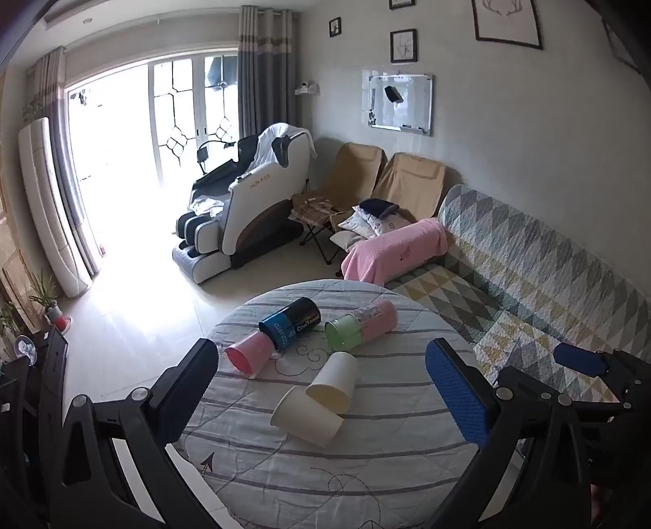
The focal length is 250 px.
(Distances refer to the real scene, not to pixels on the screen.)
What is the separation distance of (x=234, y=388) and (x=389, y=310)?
317mm

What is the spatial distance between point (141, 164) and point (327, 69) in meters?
2.143

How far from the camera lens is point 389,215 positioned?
1.521m

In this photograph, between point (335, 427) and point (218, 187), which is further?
point (218, 187)

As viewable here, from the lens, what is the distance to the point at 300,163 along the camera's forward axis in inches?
79.51

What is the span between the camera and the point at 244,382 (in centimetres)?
39.0

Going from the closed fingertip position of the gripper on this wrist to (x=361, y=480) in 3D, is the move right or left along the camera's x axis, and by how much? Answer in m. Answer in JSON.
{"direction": "right", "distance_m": 0.058}

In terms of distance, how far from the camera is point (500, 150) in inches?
39.52

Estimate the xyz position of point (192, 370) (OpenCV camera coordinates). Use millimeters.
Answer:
(-51, 41, 85)

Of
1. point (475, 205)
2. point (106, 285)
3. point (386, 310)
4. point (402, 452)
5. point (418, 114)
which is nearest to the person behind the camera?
point (402, 452)

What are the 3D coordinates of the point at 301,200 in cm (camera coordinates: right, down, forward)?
(-15.2, -57.2, 206.9)

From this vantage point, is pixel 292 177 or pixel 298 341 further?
pixel 292 177

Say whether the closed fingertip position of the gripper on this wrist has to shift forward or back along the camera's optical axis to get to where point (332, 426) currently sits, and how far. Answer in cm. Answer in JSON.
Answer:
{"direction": "forward", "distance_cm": 15.4}

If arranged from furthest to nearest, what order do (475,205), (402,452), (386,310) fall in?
(475,205) > (386,310) > (402,452)

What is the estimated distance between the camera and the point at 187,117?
2028mm

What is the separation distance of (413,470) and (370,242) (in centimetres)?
94.8

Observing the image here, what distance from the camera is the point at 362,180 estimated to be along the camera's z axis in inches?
75.38

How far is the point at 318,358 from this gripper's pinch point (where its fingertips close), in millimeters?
338

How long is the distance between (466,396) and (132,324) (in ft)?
6.281

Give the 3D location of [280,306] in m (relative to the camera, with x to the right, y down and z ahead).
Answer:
(-0.087, 0.087, 0.552)

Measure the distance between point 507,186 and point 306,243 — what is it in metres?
1.696

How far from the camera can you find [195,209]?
1882 millimetres

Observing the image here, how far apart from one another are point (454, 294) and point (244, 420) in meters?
1.100

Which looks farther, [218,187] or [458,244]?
[218,187]

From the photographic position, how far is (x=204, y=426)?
0.311 m

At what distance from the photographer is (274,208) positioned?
6.409 feet

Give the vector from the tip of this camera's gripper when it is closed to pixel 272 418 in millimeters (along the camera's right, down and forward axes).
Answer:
(-63, 171, 162)
